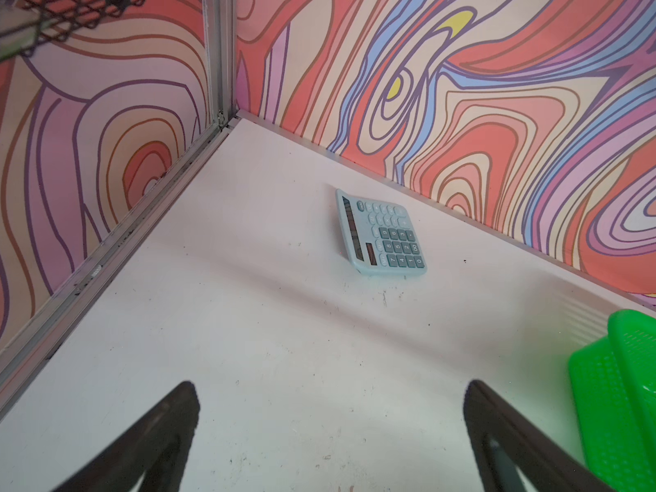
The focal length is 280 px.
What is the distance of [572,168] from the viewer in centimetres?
43.8

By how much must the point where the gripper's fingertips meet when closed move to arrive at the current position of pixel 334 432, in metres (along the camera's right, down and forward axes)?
(0.007, 0.132, 0.195)

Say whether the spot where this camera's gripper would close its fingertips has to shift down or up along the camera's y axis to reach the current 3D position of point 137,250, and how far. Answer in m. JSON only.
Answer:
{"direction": "up", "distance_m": 0.045}

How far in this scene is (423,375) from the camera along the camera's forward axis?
34.8cm

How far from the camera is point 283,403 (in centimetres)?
29.0

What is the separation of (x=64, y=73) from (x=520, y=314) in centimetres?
62.5

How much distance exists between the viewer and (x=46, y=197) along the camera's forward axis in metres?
0.267

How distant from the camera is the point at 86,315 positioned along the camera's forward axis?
0.278 metres

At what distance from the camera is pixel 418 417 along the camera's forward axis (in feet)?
1.054

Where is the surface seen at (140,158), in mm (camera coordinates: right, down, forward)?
(-251, -111, 370)

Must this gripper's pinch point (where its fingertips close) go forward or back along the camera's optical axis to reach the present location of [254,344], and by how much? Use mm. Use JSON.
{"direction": "forward", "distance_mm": 215}

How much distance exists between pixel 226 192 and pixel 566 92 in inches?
19.22

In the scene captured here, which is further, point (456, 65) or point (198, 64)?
point (198, 64)

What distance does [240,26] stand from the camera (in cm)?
41.5

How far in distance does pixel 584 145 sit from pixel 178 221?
59.4cm

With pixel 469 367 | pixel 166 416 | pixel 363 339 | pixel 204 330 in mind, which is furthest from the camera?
pixel 469 367

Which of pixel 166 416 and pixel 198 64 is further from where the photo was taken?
pixel 198 64

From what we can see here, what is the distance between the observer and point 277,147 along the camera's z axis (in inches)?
18.41

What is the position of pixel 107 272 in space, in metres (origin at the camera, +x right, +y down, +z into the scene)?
(-0.249, 0.028, 0.314)

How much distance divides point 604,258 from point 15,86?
86.4 centimetres

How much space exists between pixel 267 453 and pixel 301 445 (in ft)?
0.109

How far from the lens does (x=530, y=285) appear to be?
48.3cm

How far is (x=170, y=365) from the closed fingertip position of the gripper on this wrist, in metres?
0.249

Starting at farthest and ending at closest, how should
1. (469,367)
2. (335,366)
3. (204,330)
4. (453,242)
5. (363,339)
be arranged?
1. (453,242)
2. (469,367)
3. (363,339)
4. (335,366)
5. (204,330)

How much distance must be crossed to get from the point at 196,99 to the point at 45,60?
0.234m

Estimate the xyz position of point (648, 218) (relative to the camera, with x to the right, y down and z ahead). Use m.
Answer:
(0.546, -0.043, 0.462)

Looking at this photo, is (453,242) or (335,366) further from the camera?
(453,242)
